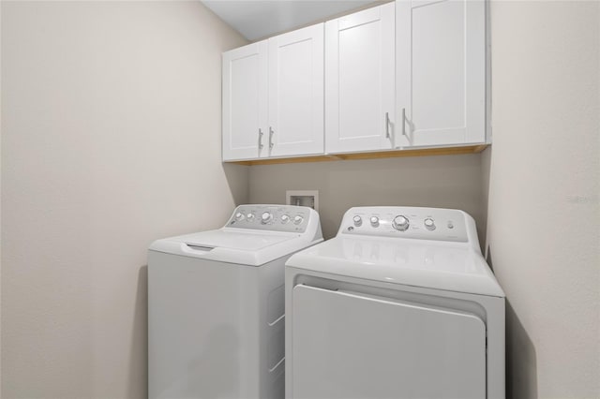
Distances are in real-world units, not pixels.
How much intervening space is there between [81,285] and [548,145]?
5.51ft

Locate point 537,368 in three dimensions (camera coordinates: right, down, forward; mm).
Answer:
(595, 424, 661)

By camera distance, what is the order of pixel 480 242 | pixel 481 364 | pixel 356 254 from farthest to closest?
pixel 480 242, pixel 356 254, pixel 481 364

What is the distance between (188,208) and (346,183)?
1066 mm

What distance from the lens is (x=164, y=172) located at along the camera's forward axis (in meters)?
1.51

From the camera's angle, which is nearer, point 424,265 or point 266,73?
point 424,265

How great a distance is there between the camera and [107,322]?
4.09 ft

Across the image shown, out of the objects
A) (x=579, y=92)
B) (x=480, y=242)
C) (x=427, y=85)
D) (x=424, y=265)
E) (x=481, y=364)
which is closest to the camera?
(x=579, y=92)

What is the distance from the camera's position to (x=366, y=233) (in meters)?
1.42

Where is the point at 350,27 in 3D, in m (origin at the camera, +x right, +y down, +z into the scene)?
(0.28, -0.97, 1.49)

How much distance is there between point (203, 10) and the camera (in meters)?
1.76

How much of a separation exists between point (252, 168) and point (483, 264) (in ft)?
5.76

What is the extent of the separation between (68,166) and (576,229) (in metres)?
1.60

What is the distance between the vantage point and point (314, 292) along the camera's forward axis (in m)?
0.93

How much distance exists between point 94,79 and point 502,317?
1.76m

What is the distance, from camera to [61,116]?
1.08 meters

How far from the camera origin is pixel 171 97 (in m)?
1.54

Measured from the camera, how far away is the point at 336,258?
3.12 feet

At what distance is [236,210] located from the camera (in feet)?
6.15

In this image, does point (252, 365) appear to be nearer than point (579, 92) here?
No

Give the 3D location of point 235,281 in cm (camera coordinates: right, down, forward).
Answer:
(-27, 34, 110)

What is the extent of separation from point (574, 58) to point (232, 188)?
6.21ft

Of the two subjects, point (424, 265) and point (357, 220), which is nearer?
point (424, 265)
